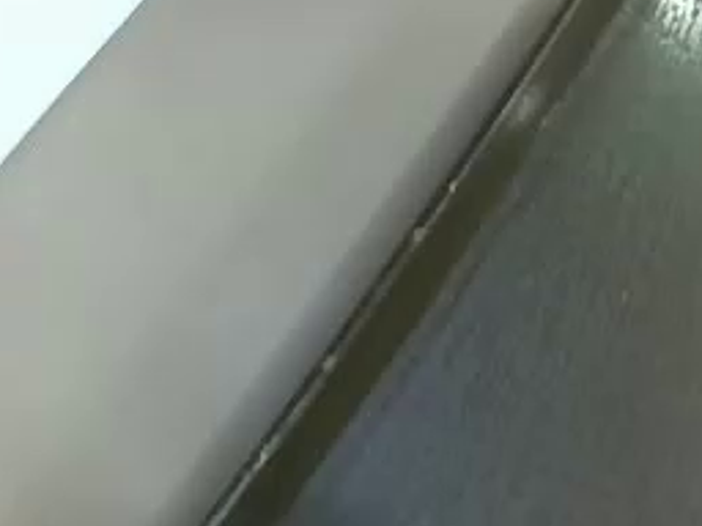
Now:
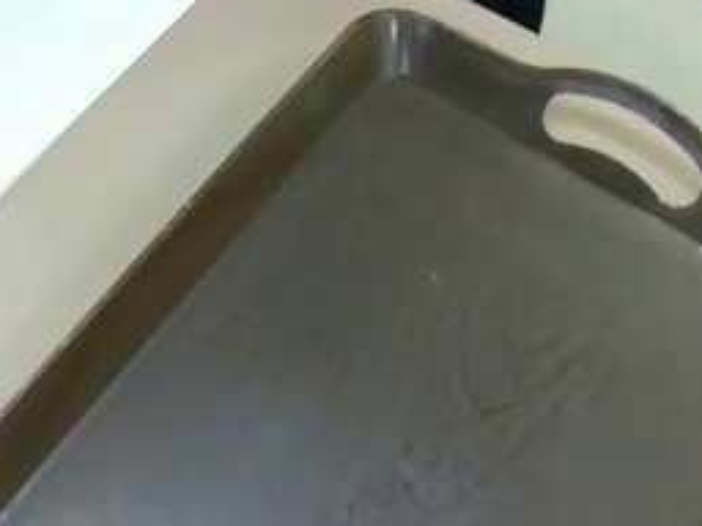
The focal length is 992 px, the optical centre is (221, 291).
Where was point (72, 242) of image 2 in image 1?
[191, 205]
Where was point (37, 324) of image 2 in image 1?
[142, 365]
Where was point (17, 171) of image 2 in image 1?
[70, 52]
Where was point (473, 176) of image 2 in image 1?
out of view
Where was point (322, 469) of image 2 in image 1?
out of view
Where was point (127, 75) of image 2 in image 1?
out of view
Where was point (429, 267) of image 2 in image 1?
out of view
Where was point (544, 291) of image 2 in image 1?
out of view
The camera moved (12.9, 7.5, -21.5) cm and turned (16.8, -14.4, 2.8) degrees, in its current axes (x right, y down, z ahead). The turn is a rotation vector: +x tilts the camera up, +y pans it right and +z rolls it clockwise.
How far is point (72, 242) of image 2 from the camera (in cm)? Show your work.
Match in image 1: (191, 205)
Lens distortion: small
Without the rotation = (191, 205) rotated by (-16.8, 14.4, -2.8) degrees = (451, 497)
Shift in x = 451 - 72 = 379 px
Pixels from centre = 451 - 221 = 230 px
Depth = (focal length × move right - pixels from centre × move ahead) / shift = (992 × 12.9 - 230 × (-21.5)) / 379 = (12796.8 - (-4945)) / 379 = 17741.8 / 379 = 46.8 cm
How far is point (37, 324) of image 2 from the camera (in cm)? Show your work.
Match in image 1: (142, 365)
Lens distortion: small
Without the rotation = (142, 365) rotated by (-16.8, 14.4, -2.8) degrees = (410, 675)
Shift in x = 410 - 37 = 373 px
Pixels from centre = 410 - 221 = 189 px
Depth = (focal length × move right - pixels from centre × move ahead) / shift = (992 × 12.9 - 189 × (-21.5)) / 373 = (12796.8 - (-4063.5)) / 373 = 16860.3 / 373 = 45.2 cm
